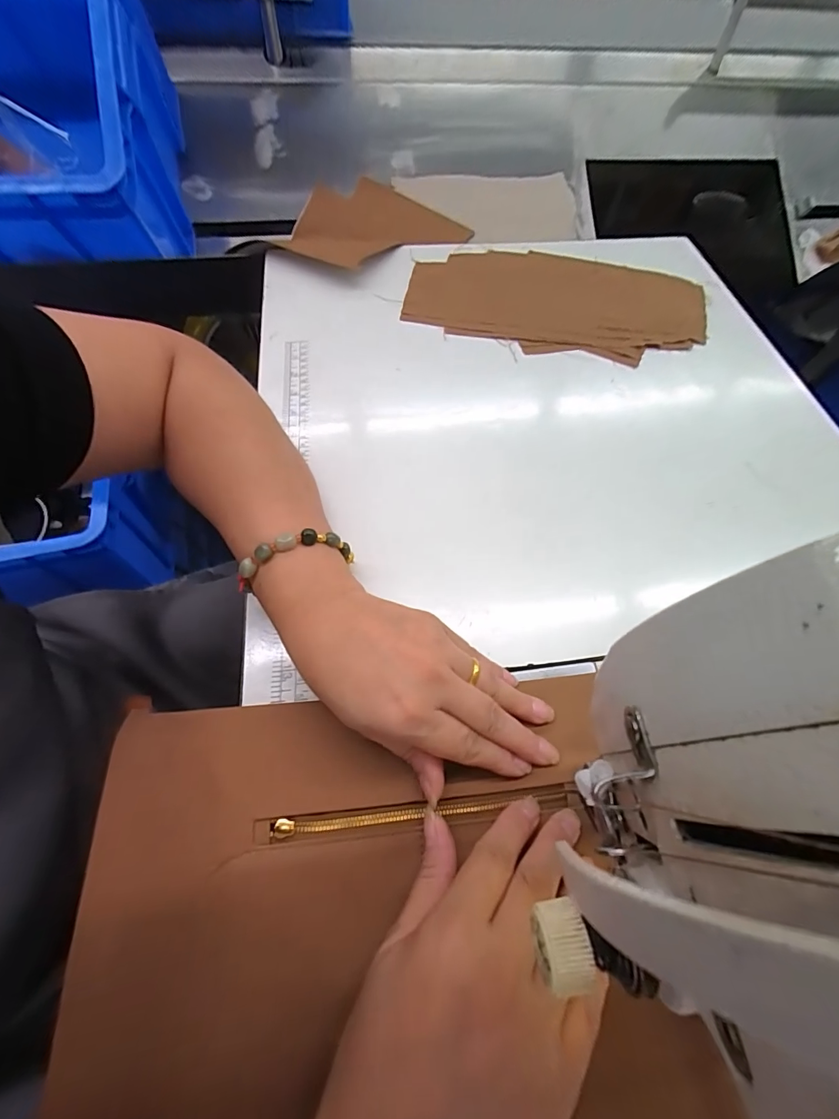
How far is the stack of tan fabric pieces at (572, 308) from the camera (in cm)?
46.7
